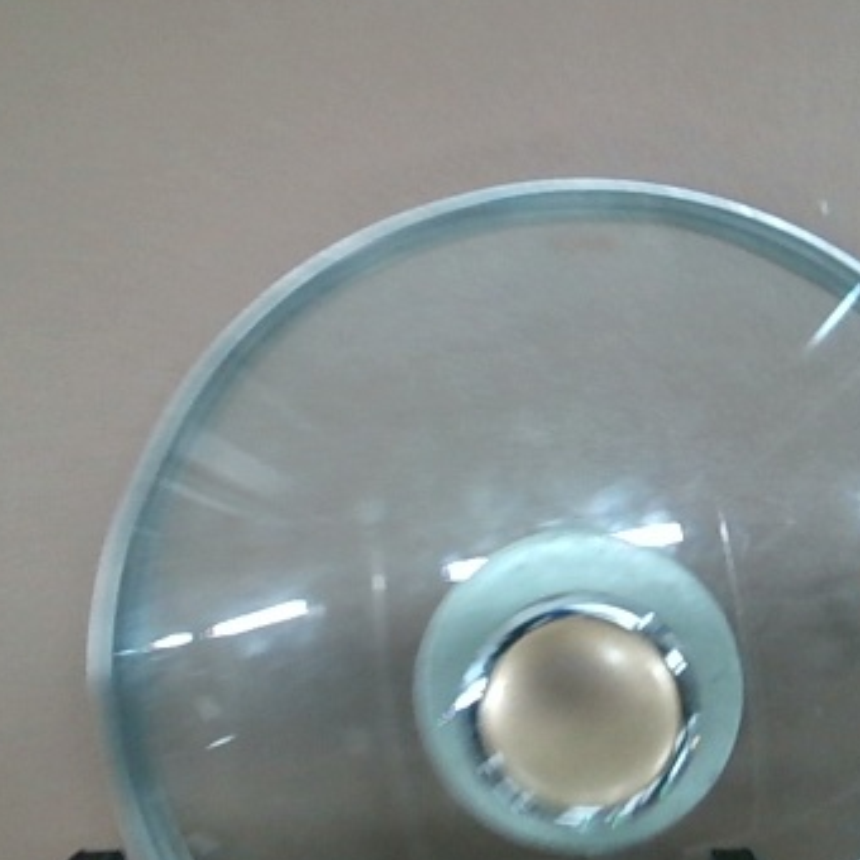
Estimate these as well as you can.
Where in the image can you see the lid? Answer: (297, 542)
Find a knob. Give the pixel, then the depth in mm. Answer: (580, 706), 209 millimeters
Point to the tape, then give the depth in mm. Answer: This photo doesn't show any tape.
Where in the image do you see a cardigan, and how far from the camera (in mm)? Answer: I don't see a cardigan.
